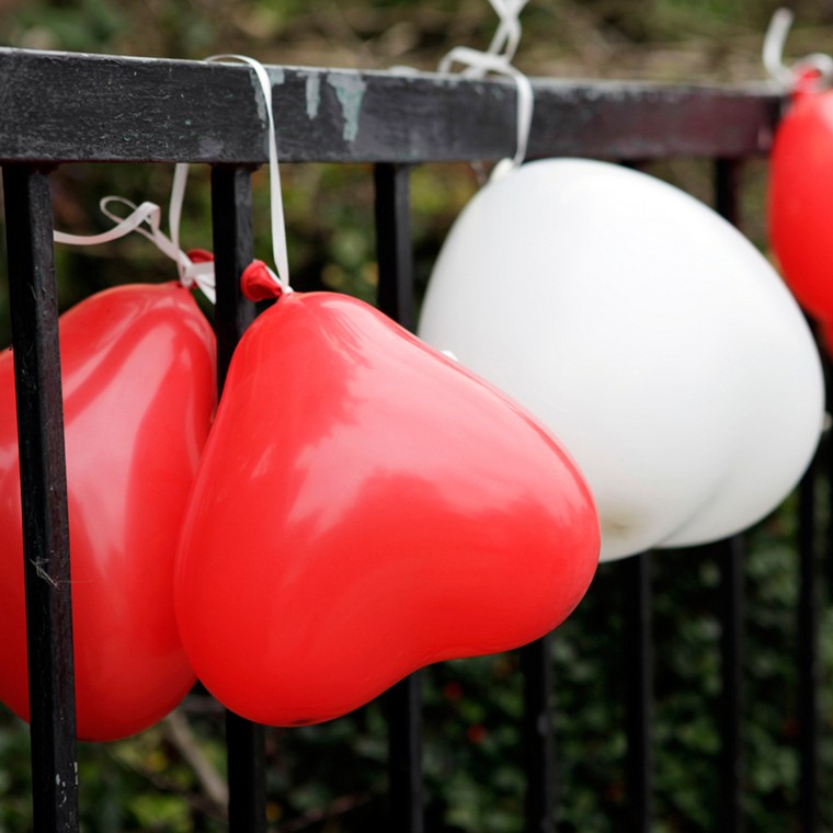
[request] Depth to the white balloon near column 636, row 346, please. Give it in millimeters. Roughly is fine. Leave out the unit.
[reply] 1154
[request] How long is the white balloon near column 636, row 346? Give it in millimeters. Roughly is fine. Leave out the unit.
[reply] 281
[request] Before I do anything, I need to know how wide the red heart balloon near column 366, row 516 is. Give it in millimeters. Roughly is fine. Leave out the unit.
[reply] 231
[request] How far is the red heart balloon near column 366, row 516 to the white string knot near column 798, row 66? Give it in millimeters. Roughly is fine. Leave out the unit.
[reply] 791
[request] Which is the more faraway one, the white string knot near column 798, row 66 or the red heart balloon near column 366, row 516?
[reply] white string knot
